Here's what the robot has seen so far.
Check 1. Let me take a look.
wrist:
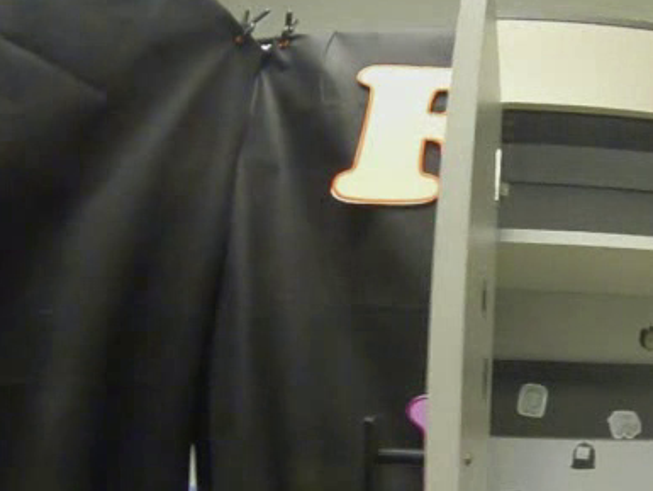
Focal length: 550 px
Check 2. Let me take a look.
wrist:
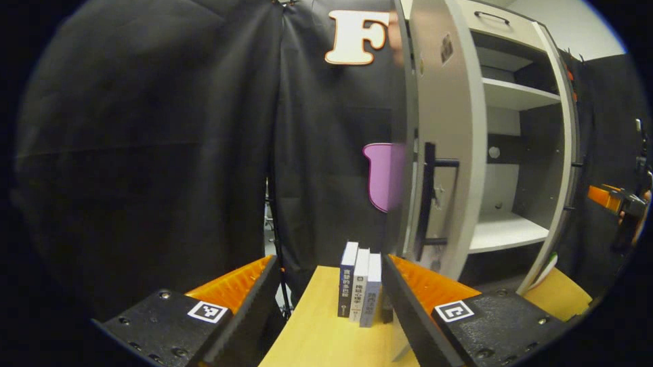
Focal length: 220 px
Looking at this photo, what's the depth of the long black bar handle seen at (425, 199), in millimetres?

The camera is 203 mm from the long black bar handle seen at (425, 199).

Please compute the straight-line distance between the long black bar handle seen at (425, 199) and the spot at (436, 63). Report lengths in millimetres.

It's about 206 mm.

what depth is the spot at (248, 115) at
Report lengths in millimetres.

561 mm.

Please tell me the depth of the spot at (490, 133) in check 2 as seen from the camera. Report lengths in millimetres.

About 560 mm.

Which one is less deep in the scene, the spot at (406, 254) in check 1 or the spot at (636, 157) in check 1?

The spot at (636, 157) in check 1 is the nearer one.

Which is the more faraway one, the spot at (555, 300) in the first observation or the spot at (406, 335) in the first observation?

The more distant is the spot at (406, 335) in the first observation.

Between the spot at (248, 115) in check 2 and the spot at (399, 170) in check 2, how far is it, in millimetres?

I'd say 440 mm.

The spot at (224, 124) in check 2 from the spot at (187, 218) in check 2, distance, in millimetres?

It comes to 263 mm.

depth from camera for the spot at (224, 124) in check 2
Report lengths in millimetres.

The depth is 465 mm.

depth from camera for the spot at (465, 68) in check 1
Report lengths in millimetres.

Close to 270 mm.

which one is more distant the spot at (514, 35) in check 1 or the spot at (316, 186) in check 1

The more distant is the spot at (316, 186) in check 1.

